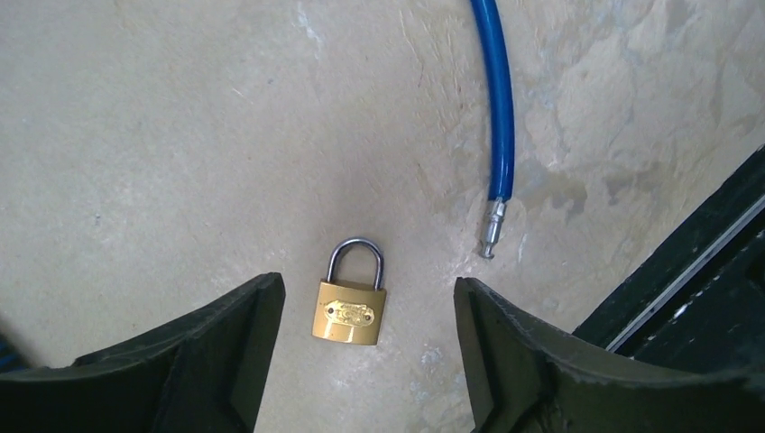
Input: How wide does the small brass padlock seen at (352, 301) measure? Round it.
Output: 4 cm
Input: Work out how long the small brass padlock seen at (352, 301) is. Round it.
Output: 6 cm or so.
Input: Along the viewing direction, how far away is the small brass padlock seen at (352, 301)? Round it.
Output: That's 21 cm.
